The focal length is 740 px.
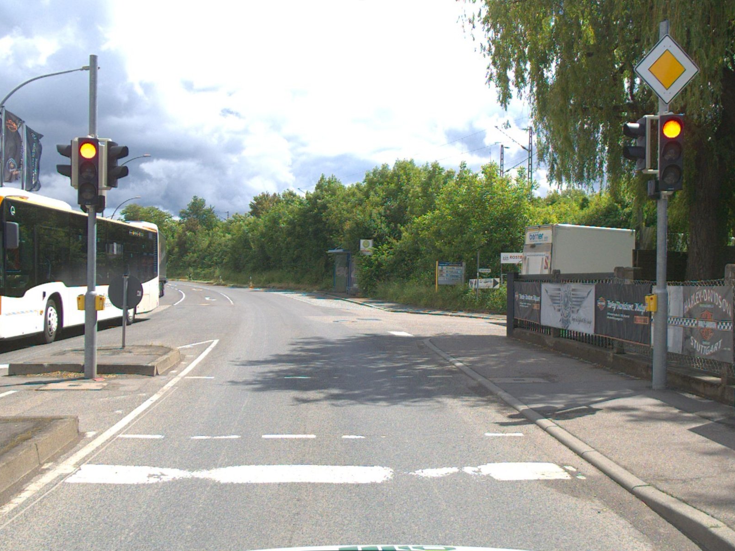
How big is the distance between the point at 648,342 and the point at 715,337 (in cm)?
165

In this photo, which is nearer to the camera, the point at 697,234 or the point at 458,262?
the point at 697,234

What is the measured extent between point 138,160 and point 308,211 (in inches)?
557

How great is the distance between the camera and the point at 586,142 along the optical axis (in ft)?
62.6

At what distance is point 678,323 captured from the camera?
940cm

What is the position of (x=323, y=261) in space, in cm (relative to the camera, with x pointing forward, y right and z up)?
(6116, -367, 114)

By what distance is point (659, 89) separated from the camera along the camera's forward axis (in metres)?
8.94

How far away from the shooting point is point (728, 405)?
7847mm

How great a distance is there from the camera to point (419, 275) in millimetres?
41541

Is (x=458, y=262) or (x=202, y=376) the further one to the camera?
(x=458, y=262)

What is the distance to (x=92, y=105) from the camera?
33.0ft

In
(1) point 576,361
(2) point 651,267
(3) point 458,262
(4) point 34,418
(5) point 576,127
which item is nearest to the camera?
(4) point 34,418

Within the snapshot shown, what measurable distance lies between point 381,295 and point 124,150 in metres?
33.2

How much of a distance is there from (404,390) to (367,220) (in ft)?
121

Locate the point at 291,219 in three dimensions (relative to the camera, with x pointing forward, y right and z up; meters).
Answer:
(63.26, -6.55, 4.56)

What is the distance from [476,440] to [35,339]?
1147 cm

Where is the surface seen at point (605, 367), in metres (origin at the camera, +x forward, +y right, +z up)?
(11.32, 3.62, -1.33)

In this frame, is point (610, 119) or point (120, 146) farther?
point (610, 119)

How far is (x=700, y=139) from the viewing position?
1860 cm

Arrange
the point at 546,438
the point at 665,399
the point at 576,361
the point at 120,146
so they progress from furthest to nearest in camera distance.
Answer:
the point at 576,361 → the point at 120,146 → the point at 665,399 → the point at 546,438

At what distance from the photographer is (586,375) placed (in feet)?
34.1

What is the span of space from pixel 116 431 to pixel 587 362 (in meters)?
7.78

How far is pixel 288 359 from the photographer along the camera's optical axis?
1290 cm
